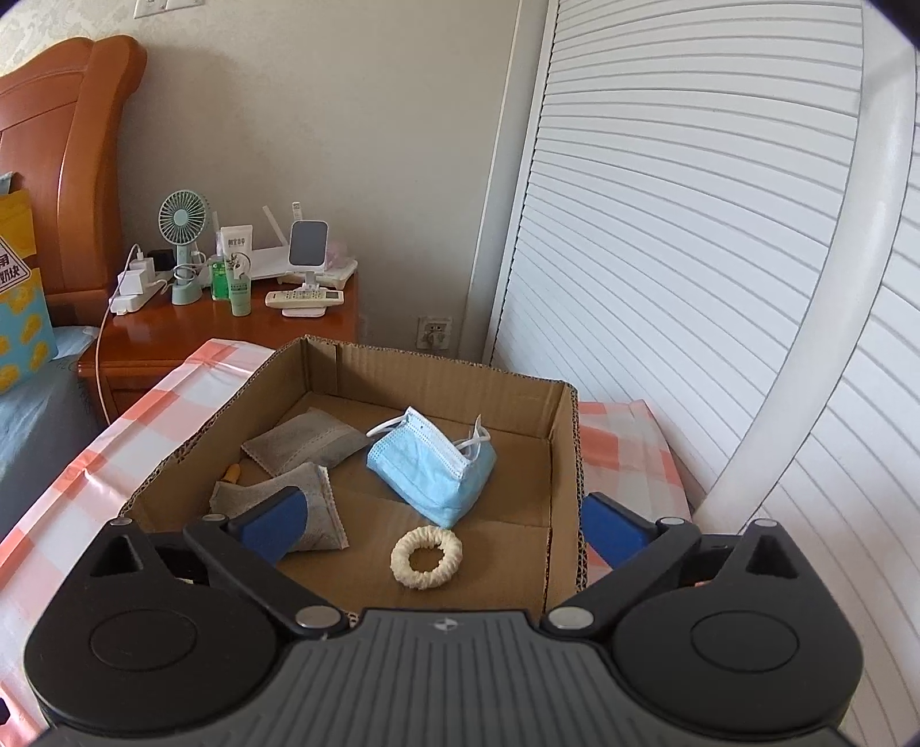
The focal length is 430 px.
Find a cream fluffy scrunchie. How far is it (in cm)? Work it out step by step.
Location: (445, 541)
Opposite edges: (391, 557), (462, 557)
Span in pixels = 462 − 391 = 71 px
Real span ≈ 4.4 cm
Distance from the camera = focal length × real span ÷ span in pixels = 430 × 4.4 ÷ 71 = 26.6 cm
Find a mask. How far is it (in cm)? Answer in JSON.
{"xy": [439, 476], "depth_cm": 27.9}
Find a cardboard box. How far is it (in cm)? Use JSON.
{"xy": [522, 541], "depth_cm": 28.3}
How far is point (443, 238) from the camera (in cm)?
93.7
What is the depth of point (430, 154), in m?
0.82
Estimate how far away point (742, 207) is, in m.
0.31
